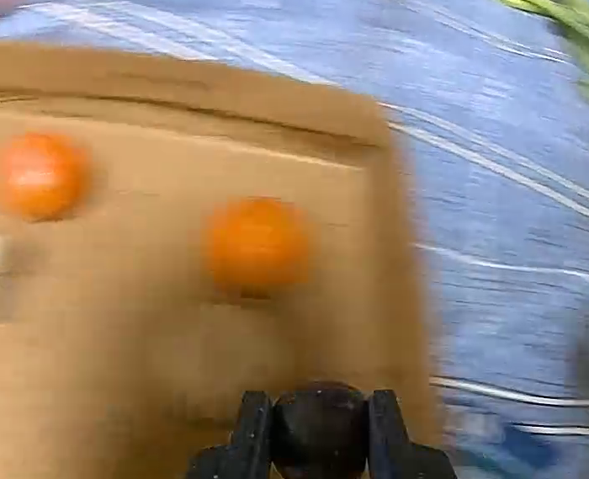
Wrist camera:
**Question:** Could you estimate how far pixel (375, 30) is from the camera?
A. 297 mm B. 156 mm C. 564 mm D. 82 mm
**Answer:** A

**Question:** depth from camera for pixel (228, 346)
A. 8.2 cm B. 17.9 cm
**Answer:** B

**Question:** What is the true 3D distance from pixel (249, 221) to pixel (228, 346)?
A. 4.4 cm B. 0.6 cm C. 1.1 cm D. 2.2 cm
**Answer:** A

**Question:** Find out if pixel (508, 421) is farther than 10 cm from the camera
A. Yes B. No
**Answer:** A

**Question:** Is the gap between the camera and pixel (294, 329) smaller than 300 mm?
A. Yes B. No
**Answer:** A

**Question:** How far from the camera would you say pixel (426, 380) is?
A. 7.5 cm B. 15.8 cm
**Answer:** B

